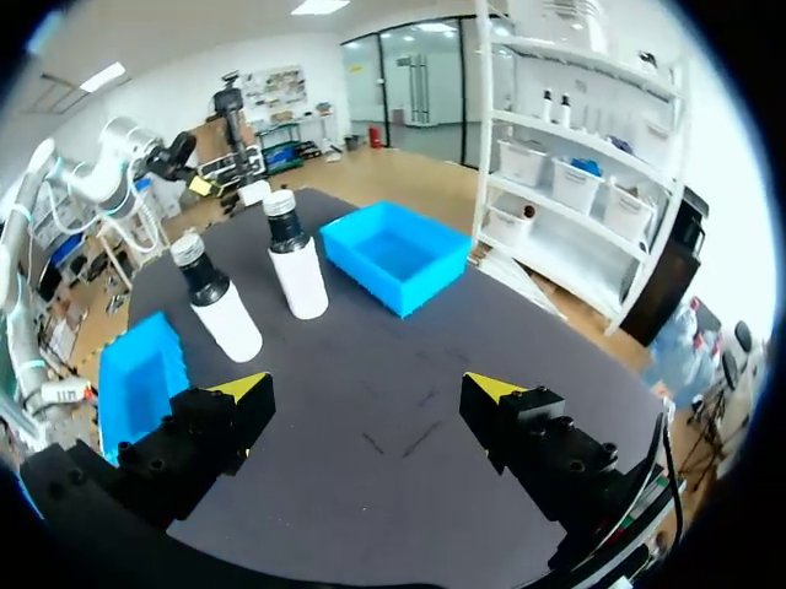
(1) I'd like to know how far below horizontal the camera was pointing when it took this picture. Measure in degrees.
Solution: 44
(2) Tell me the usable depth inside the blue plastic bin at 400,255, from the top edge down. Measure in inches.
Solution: 2.7
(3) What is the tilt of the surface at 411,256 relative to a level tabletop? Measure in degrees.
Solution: 3
